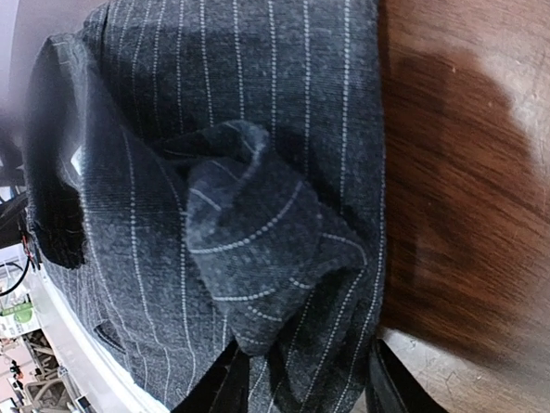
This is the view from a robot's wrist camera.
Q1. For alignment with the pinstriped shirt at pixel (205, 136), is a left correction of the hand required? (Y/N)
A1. Y.

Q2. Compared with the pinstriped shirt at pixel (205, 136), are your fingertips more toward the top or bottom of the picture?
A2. Bottom.

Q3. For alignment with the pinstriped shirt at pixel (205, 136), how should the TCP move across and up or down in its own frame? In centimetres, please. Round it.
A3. Left: 3 centimetres, up: 6 centimetres.

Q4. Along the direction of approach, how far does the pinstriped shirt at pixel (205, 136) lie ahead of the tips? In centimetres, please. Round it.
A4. 3 centimetres.

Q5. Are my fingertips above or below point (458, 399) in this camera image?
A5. Above.

